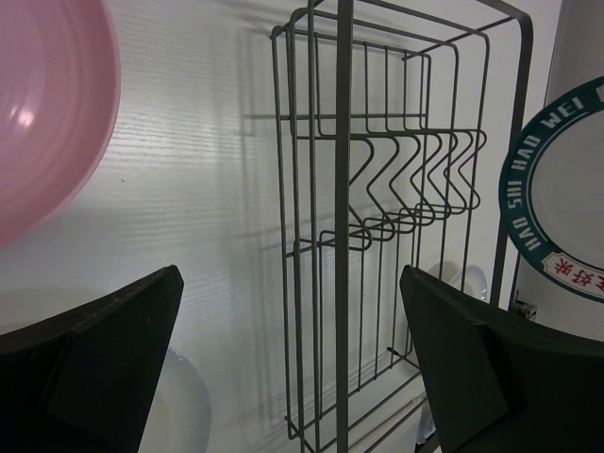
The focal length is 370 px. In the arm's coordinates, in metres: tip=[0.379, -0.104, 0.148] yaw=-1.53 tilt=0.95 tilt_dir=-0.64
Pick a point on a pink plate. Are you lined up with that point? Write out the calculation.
Pink plate: at (47, 114)
Going straight down, the gripper lands at: (158, 226)
Error right in the picture ≈ -0.057 m
Error up in the picture ≈ 0.069 m
Picture right, in the arm's axes = (cos(yaw), sin(yaw)) = (cos(-1.53), sin(-1.53)) = (0.041, -0.999)
Picture up, in the arm's axes = (-sin(yaw), cos(yaw)) = (0.999, 0.041)
Move = error right × picture right + error up × picture up = -0.057 × (0.041, -0.999) + 0.069 × (0.999, 0.041) = (0.067, 0.060) m
Target = tip + move = (0.379, -0.104) + (0.067, 0.060) = (0.446, -0.044) m
Length of the move = √(0.067² + 0.060²) = 0.090 m
Lined up (within 0.02 m)? 0.090 ≥ 0.02, so no
